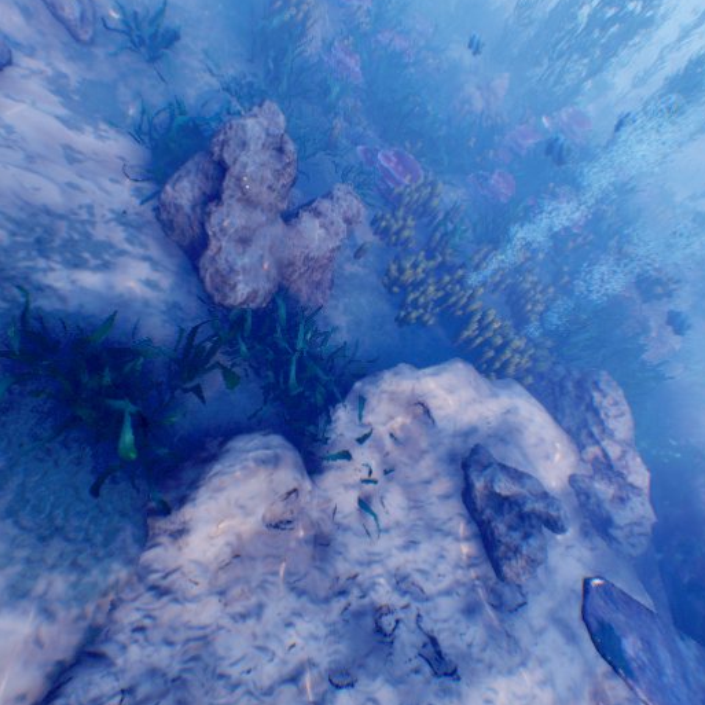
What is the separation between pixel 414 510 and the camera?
617 centimetres

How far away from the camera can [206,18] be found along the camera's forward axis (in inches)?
346

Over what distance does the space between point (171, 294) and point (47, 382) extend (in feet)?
6.68

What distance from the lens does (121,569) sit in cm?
403

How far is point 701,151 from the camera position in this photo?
24690 millimetres

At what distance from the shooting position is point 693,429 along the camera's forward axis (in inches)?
375

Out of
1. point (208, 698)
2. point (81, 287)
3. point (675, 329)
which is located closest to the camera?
point (208, 698)

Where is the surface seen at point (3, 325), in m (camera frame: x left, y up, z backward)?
(3.42, 0.27, -4.11)

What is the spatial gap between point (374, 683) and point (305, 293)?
5128 mm

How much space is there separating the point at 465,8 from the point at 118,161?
56.1 feet

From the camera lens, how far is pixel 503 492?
5852mm

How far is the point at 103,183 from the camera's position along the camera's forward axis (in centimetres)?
615

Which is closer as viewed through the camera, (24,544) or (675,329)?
(24,544)

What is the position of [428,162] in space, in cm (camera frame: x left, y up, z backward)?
(-202, 518, -1191)

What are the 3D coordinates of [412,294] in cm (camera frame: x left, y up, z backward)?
(-111, 110, -831)

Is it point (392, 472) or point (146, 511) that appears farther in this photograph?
point (392, 472)

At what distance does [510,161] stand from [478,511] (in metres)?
10.4

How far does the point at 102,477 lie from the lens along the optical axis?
413 cm

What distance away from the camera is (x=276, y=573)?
15.5 feet

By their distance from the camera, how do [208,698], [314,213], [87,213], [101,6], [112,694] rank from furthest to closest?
[101,6] → [314,213] → [87,213] → [208,698] → [112,694]

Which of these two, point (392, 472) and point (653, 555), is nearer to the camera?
point (392, 472)

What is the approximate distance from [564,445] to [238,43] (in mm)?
10421

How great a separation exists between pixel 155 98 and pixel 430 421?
7.52 m
